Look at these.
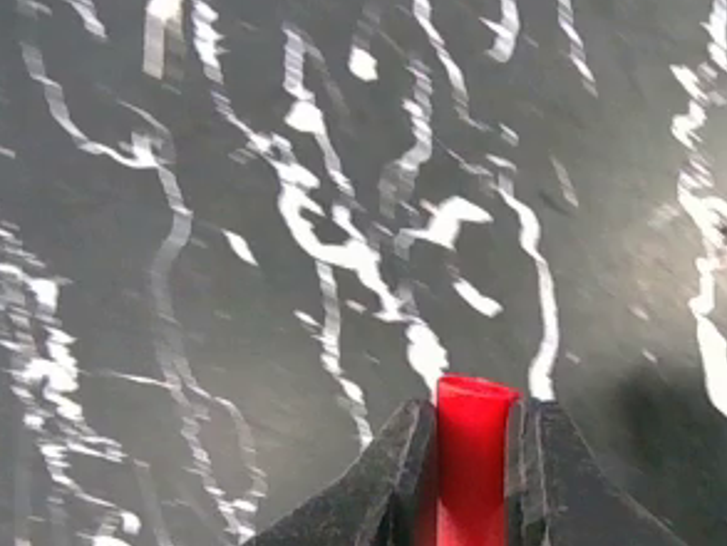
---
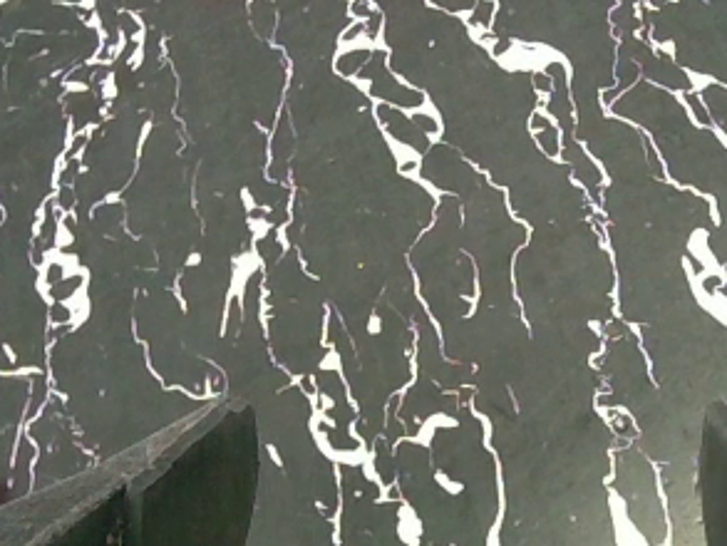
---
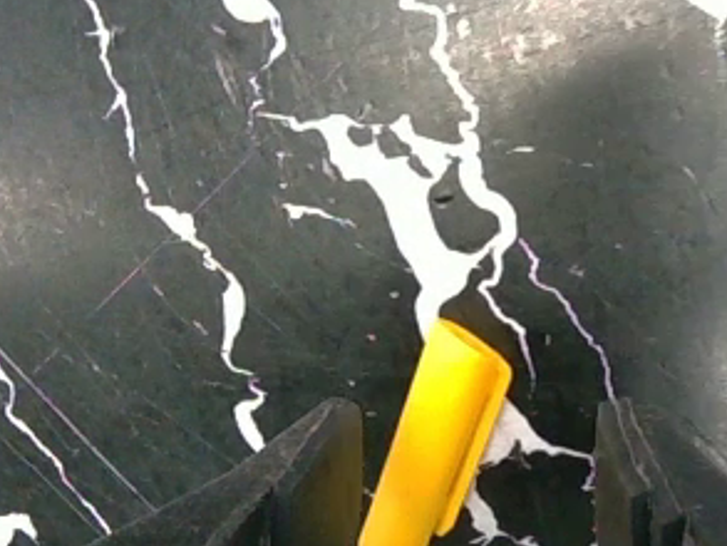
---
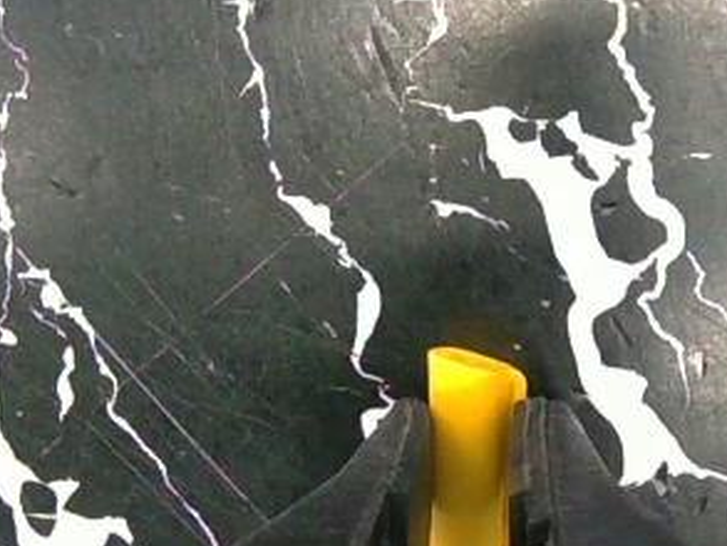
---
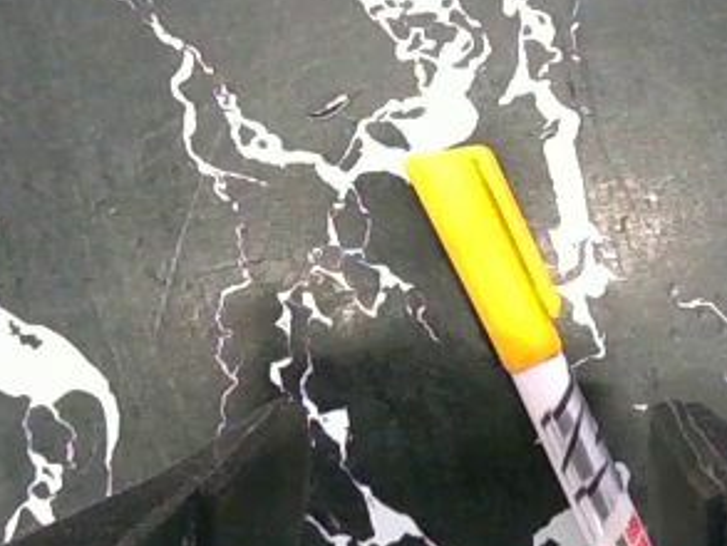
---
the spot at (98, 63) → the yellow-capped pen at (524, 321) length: 8.6 cm.
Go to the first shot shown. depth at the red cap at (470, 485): 13.9 cm.
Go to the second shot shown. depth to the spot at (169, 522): 11.3 cm.
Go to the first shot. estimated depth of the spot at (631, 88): 22.7 cm.
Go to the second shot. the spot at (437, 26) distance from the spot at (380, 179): 7.2 cm.
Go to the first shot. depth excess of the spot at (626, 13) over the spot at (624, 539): 14.4 cm.
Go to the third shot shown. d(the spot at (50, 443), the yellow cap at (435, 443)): 7.0 cm.
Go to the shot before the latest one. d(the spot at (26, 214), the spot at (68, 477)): 4.3 cm.
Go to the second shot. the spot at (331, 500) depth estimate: 34.7 cm.
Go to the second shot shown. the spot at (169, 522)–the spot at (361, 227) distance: 27.7 cm.
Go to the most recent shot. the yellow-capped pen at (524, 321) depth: 16.9 cm.
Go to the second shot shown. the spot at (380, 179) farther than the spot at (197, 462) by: 26.8 cm.
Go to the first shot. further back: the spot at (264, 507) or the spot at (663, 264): The spot at (264, 507).
